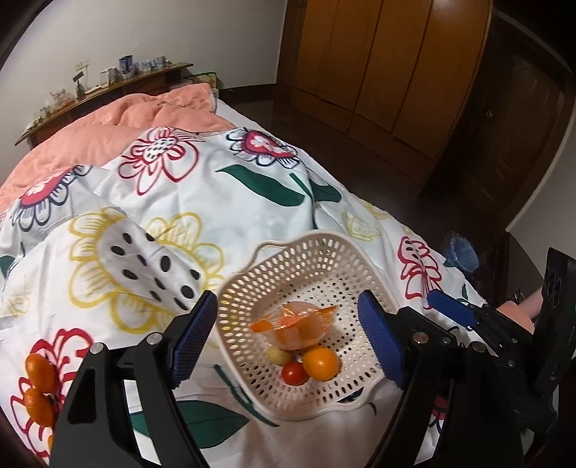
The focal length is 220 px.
[request] what depth is the point at <107, 176> at
Roughly is fine.
[reply] 309 mm
[request] What's the camera depth reading for the wooden wardrobe @ <378, 65>? Roughly is fine.
[reply] 1157 mm
[request] What depth would a depth sensor at the camera report for the white perforated basket @ <251, 281>? Roughly is fine.
[reply] 228 mm
[request] Straight-line distance, the point at <107, 176> to the small yellowish fruit @ <278, 355>? Roughly is fine.
[reply] 421 mm
[request] For this image, determine the depth of the pink quilt @ <107, 133>. Roughly is fine.
[reply] 440 mm
[request] i need the depth for the small yellowish fruit @ <278, 355>
Roughly is fine.
[reply] 220 mm
[request] What is the true 3D distance from the point at <254, 224> to the white perforated basket @ <251, 281>? Roughly is fine.
[reply] 108 mm
